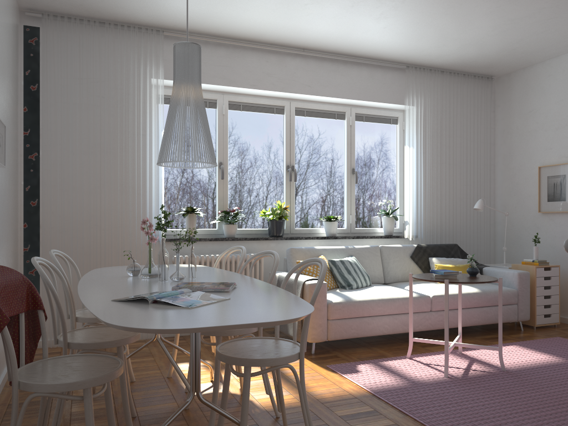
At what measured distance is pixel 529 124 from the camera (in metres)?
5.74

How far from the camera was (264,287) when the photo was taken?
2430 mm

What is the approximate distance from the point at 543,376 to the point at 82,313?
315 centimetres

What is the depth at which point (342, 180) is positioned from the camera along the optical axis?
18.7 ft

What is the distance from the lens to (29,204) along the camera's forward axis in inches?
168

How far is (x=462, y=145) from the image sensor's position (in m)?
5.91

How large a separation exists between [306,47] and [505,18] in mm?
1889

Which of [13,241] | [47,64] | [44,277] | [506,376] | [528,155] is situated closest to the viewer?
[44,277]

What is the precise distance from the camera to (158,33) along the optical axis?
15.0 feet

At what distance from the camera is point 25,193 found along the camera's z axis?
4.23 metres

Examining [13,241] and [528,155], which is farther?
[528,155]

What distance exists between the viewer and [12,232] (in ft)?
12.4

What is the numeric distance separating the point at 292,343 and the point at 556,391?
194cm

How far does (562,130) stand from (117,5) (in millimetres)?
4656

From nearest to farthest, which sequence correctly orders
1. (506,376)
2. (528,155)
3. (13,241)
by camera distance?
(506,376)
(13,241)
(528,155)

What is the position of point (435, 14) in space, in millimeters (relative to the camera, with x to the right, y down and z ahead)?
(1324, -1811, 4293)

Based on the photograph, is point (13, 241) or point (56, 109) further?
point (56, 109)

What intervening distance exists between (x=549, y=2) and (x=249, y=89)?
9.03ft

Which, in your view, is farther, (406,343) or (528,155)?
(528,155)

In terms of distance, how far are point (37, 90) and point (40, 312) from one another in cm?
289

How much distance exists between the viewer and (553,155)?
545 centimetres

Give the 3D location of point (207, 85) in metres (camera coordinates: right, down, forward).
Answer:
(-0.76, -1.35, 4.86)

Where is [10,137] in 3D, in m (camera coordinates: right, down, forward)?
(-2.06, -0.63, 3.70)
